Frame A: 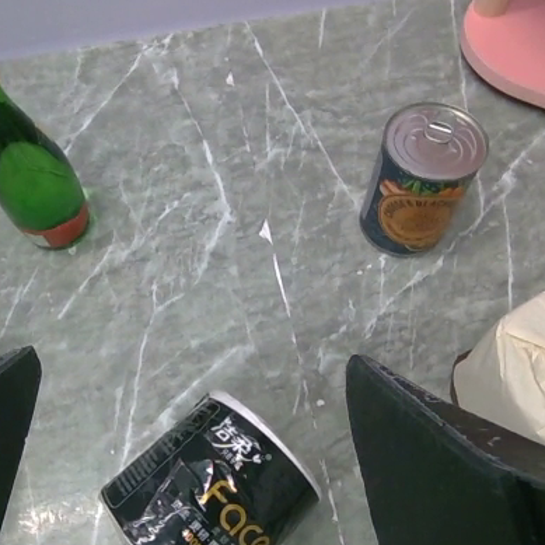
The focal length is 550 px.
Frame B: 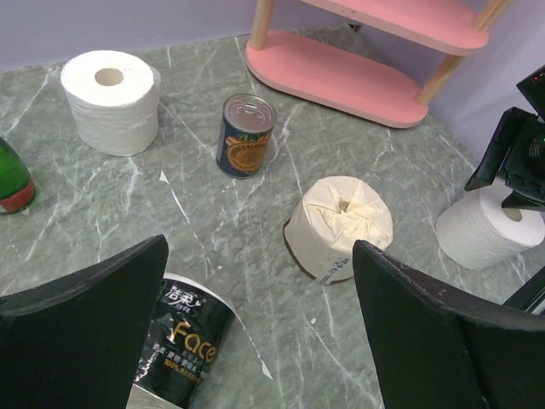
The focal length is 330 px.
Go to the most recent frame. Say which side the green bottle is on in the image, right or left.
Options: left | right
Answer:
left
